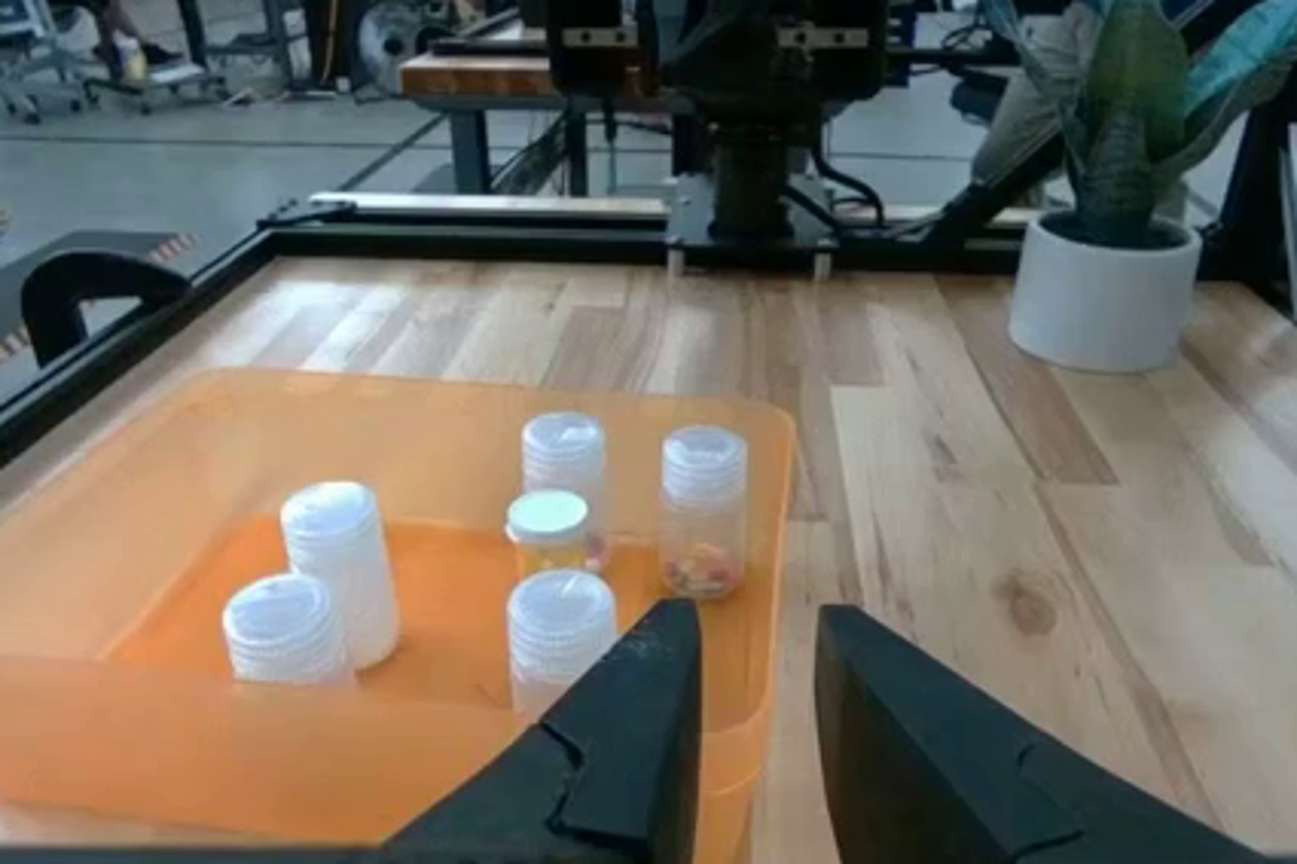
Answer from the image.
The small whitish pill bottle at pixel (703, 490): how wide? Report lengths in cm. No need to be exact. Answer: ~3 cm
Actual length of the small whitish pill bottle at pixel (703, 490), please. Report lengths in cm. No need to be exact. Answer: ~7 cm
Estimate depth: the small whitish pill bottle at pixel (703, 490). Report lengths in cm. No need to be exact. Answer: ~37 cm
